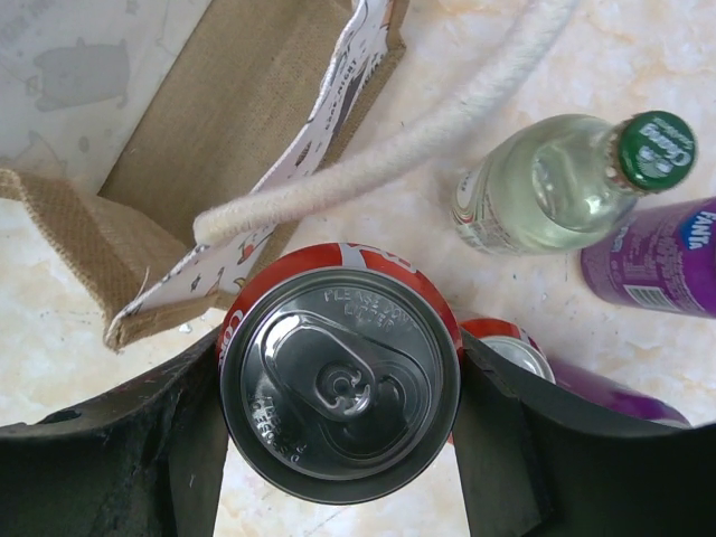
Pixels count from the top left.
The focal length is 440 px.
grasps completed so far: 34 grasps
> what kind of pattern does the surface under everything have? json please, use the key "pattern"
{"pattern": "marbled"}
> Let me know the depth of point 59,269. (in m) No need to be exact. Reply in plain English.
Close to 0.30m.
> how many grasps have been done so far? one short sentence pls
34 grasps have been completed so far.
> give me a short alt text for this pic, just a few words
gripper holding a can near other drinks
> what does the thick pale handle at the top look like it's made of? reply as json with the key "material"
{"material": "soft cotton-like rope"}
